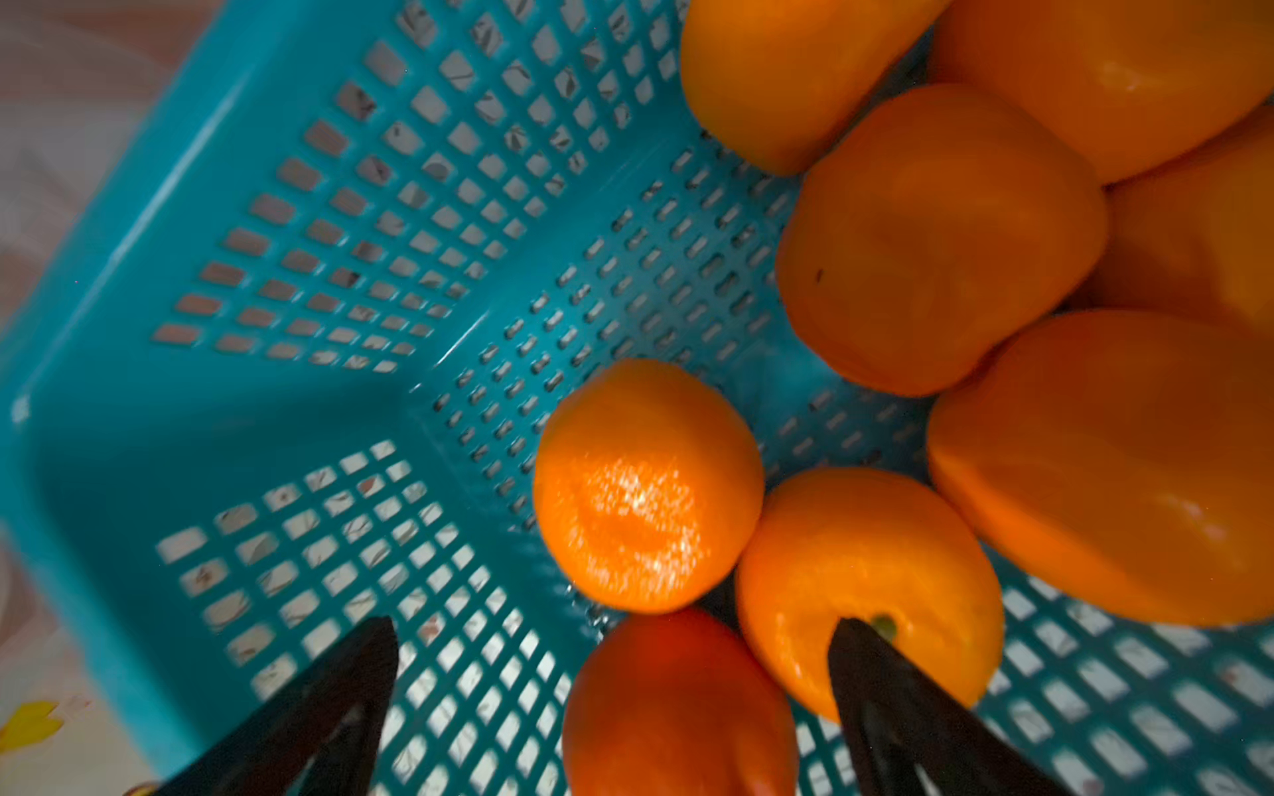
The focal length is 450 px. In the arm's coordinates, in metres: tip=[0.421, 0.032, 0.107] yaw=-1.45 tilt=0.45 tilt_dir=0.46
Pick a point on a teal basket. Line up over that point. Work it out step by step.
Teal basket: at (422, 205)
Going straight down, the gripper lands at: (637, 582)
Error right in the picture ~ -0.066 m
Error up in the picture ~ 0.101 m
Picture right, in the arm's axes = (cos(yaw), sin(yaw)) = (cos(-1.45), sin(-1.45)) = (0.121, -0.993)
Picture up, in the arm's axes = (-sin(yaw), cos(yaw)) = (0.993, 0.121)
Move = error right * picture right + error up * picture up = -0.066 * (0.121, -0.993) + 0.101 * (0.993, 0.121) = (0.092, 0.078) m
Target = tip + move = (0.421, 0.032) + (0.092, 0.078) = (0.513, 0.110) m
Length of the move = sqrt(0.092**2 + 0.078**2) = 0.121 m
Lined up already (within 0.02 m)? 0.121 >= 0.02, so no
